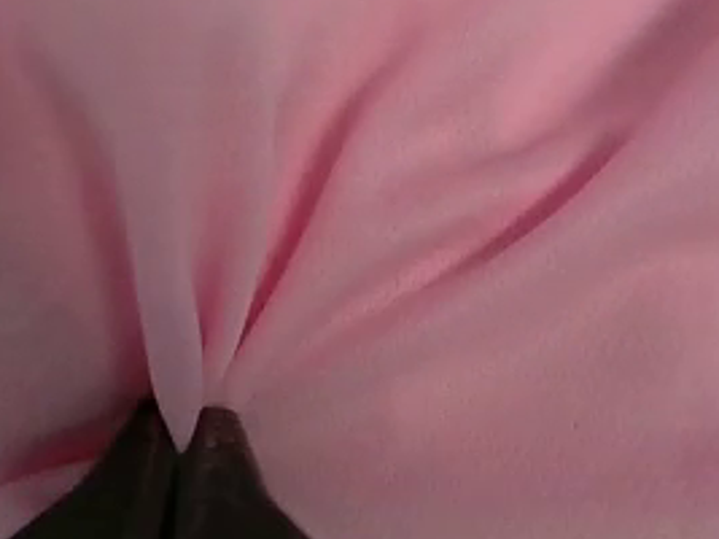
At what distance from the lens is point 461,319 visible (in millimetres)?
170

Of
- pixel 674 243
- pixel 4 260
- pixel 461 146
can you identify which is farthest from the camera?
pixel 674 243

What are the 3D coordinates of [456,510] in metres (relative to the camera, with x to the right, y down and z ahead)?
(0.016, 0.041, 0.180)

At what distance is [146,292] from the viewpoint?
0.14m

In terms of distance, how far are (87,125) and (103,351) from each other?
0.03 metres

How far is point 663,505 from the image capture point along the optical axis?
199mm

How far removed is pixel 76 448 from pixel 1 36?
0.194 ft

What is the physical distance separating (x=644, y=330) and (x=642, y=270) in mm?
10

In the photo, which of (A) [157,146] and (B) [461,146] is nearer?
(A) [157,146]

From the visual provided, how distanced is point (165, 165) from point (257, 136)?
14mm

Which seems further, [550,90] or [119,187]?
[550,90]

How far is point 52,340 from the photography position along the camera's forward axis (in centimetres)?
14.3

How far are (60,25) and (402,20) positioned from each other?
1.93 inches

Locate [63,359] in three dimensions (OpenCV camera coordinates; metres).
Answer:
(-0.042, 0.013, 0.144)

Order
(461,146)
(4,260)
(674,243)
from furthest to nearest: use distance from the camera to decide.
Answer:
(674,243), (461,146), (4,260)

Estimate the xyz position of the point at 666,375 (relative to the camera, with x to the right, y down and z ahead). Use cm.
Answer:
(5.2, 1.9, 18.9)

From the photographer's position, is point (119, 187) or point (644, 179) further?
point (644, 179)

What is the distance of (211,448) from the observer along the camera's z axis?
12.2 cm

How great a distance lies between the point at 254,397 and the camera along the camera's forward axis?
0.16 meters

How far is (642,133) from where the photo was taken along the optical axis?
177 millimetres

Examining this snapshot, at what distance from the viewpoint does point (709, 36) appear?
0.591 feet

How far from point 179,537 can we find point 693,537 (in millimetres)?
138

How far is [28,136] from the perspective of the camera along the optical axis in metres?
0.14
